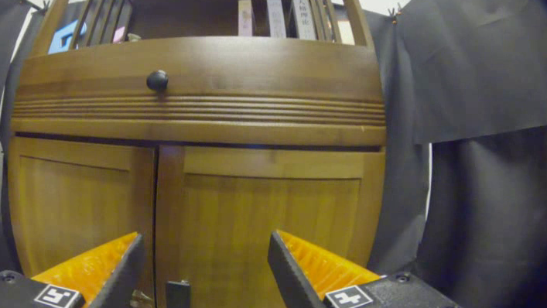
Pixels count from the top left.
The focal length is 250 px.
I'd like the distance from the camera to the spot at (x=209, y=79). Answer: I'd estimate 0.259 metres.
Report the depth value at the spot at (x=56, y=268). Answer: Maybe 0.073 metres.
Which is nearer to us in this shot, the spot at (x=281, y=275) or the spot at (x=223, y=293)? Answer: The spot at (x=281, y=275) is nearer the lens.
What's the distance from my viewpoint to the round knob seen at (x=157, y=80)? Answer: Close to 0.238 metres.
